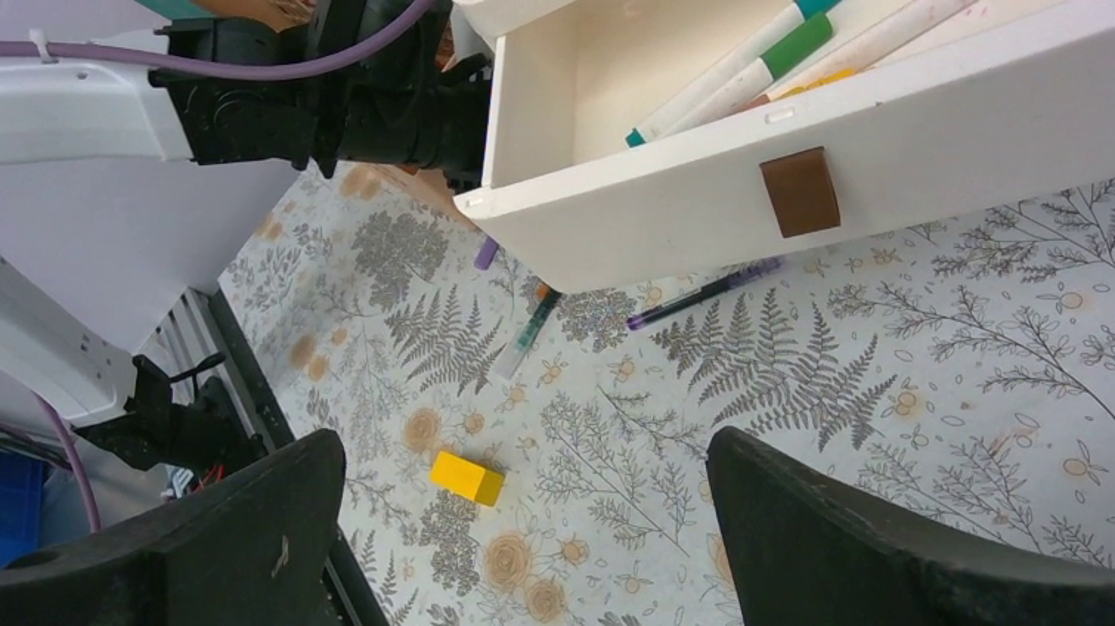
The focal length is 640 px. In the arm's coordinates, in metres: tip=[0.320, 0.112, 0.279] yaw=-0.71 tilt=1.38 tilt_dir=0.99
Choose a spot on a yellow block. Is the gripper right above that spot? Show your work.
Yellow block: at (460, 476)
Spot straight below the gripper: (787, 580)
Offset right in the picture ≈ -0.214 m
Offset up in the picture ≈ 0.086 m
Picture right, in the arm's axes = (cos(yaw), sin(yaw)) = (cos(-0.71), sin(-0.71)) = (0.758, -0.652)
Picture up, in the arm's axes = (-sin(yaw), cos(yaw)) = (0.652, 0.758)
Move = offset right × picture right + offset up × picture up = -0.214 × (0.758, -0.652) + 0.086 × (0.652, 0.758) = (-0.106, 0.205) m
Target = tip + move = (0.320, 0.112) + (-0.106, 0.205) = (0.214, 0.317) m
Length of the move = √((-0.106)² + 0.205²) = 0.231 m
Lined up (within 0.02 m)? 0.231 ≥ 0.02, so no
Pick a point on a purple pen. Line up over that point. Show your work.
Purple pen: at (716, 288)
Spot straight below the gripper: (787, 580)
Offset right in the picture ≈ -0.012 m
Offset up in the picture ≈ 0.194 m
Picture right, in the arm's axes = (cos(yaw), sin(yaw)) = (cos(-0.71), sin(-0.71)) = (0.758, -0.652)
Picture up, in the arm's axes = (-sin(yaw), cos(yaw)) = (0.652, 0.758)
Move = offset right × picture right + offset up × picture up = -0.012 × (0.758, -0.652) + 0.194 × (0.652, 0.758) = (0.117, 0.155) m
Target = tip + move = (0.320, 0.112) + (0.117, 0.155) = (0.437, 0.267) m
Length of the move = √(0.117² + 0.155²) = 0.194 m
Lined up to begin with (within 0.02 m)? 0.194 ≥ 0.02, so no
